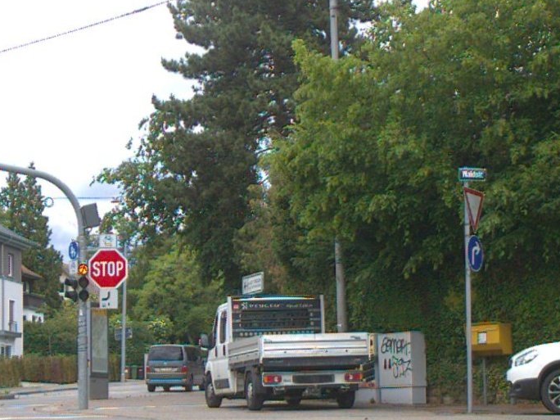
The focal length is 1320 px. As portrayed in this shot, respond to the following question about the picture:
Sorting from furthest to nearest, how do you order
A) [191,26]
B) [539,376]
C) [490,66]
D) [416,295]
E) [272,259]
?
[191,26], [272,259], [416,295], [490,66], [539,376]

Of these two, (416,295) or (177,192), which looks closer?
(416,295)

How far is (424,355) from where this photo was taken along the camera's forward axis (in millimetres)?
27085

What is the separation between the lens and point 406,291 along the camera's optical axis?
27.5 m

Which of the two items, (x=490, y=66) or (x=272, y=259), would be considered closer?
(x=490, y=66)

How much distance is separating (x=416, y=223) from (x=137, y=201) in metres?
17.6

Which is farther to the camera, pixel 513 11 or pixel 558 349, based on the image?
pixel 513 11

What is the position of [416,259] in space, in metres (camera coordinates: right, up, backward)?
(2.60, -0.91, -25.58)

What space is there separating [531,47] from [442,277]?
485 cm

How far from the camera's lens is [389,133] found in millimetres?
24374

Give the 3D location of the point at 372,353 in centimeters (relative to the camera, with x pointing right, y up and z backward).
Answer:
(171, -254, -2459)

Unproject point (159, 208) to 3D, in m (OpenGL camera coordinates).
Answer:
(-3.86, 0.06, -42.27)

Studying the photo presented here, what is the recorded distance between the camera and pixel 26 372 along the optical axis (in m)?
76.9

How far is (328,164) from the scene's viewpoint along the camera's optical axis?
2593 centimetres

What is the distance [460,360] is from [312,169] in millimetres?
4694

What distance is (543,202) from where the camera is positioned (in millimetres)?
23400

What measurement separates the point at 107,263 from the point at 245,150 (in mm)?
9320

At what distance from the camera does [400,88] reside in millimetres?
25355

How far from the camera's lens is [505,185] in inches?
940

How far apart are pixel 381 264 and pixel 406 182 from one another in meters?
2.53

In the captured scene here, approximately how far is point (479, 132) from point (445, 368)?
4583 mm

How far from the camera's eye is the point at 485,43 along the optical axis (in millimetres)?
24256

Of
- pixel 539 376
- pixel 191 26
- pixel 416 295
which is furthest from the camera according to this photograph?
pixel 191 26
